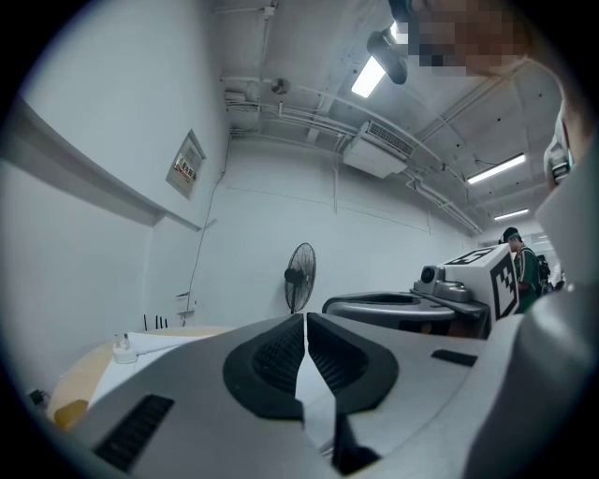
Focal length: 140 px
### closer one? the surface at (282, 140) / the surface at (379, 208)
the surface at (282, 140)

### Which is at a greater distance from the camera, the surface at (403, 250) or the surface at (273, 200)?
the surface at (403, 250)

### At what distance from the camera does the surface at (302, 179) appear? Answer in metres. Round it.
about 2.0 metres

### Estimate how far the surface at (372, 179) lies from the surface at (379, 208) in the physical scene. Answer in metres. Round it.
about 0.6 metres

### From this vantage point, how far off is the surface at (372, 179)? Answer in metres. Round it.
about 2.3 metres

